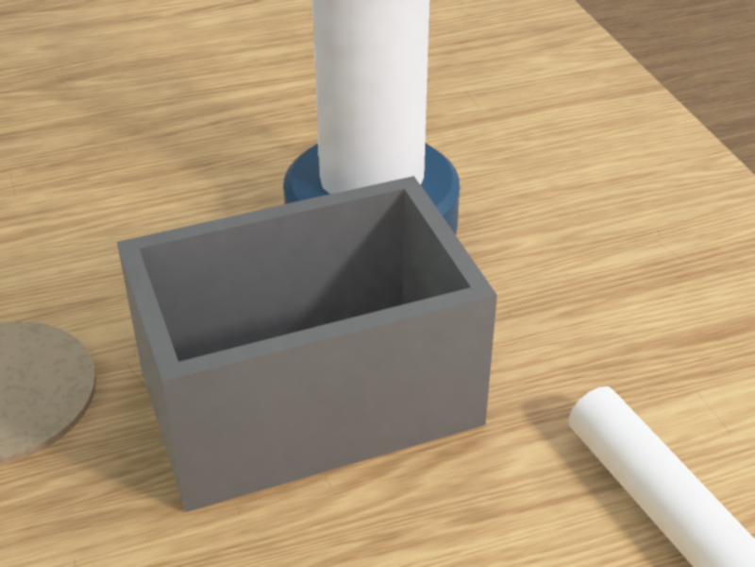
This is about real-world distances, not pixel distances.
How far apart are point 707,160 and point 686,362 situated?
0.18 metres

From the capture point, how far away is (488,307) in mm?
463

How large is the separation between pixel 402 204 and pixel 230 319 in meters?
0.10

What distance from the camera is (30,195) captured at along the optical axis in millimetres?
645

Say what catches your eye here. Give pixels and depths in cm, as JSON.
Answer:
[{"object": "bin", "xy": [316, 372], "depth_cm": 45.0}]

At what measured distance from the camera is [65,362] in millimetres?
536

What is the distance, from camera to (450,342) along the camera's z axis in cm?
46.8

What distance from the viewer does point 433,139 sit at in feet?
2.26

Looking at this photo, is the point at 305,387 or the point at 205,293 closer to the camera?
the point at 305,387

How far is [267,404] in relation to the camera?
45.2 centimetres

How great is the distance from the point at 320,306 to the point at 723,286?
0.689ft

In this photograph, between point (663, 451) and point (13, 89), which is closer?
point (663, 451)

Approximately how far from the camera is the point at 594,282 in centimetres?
58.7

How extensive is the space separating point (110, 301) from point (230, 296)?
8.9cm

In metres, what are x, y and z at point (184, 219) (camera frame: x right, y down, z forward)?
(-0.107, -0.035, 0.627)

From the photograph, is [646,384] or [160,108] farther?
[160,108]

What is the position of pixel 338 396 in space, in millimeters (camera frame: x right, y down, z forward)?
(-16, 46, 464)

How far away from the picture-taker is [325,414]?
0.47 m
